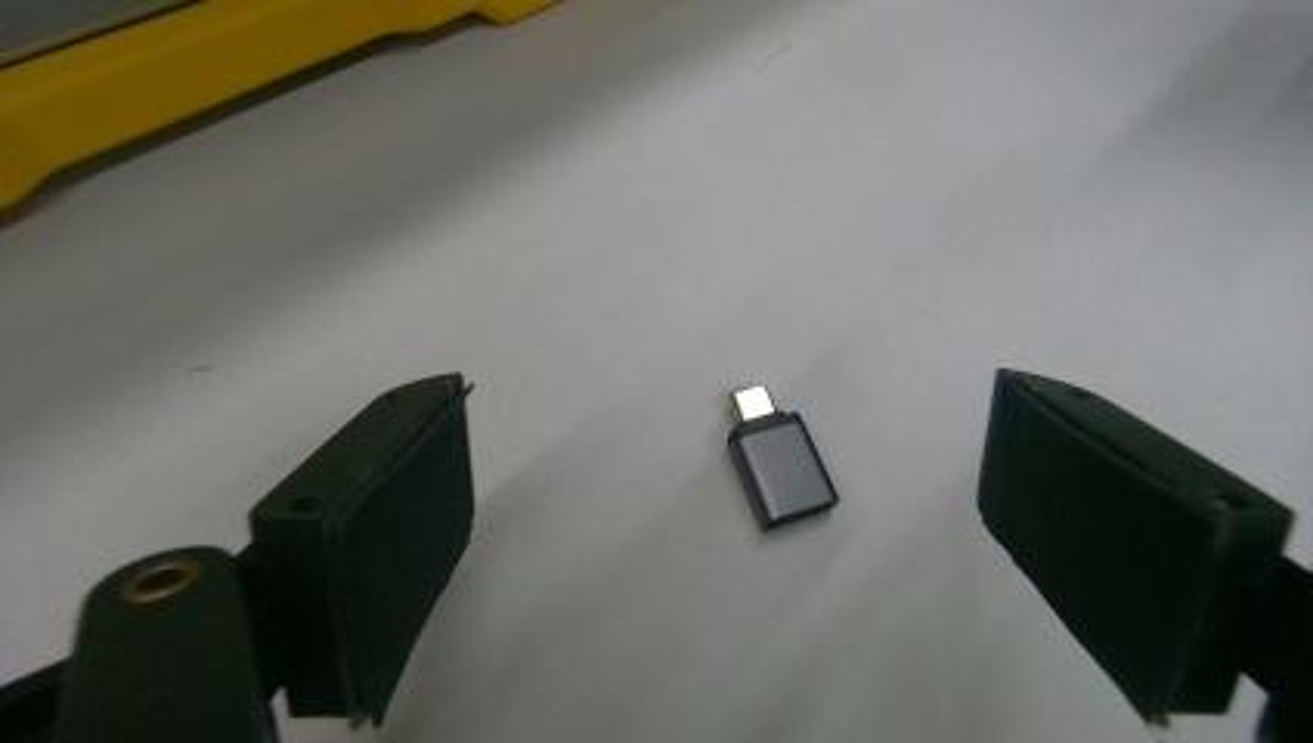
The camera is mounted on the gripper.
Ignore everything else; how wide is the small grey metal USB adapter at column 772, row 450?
roughly 1.4 cm
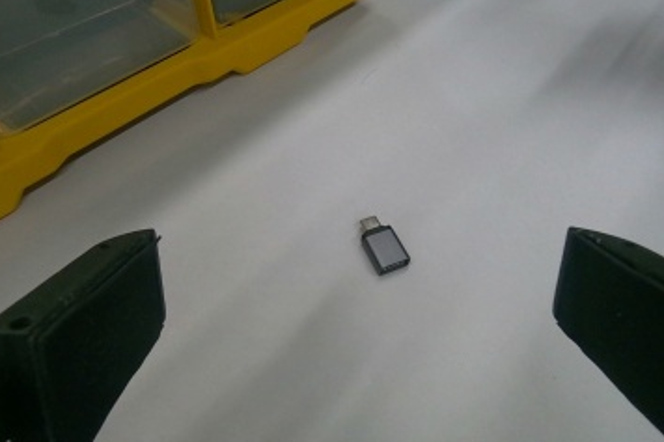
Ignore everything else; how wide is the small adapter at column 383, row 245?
roughly 1.4 cm
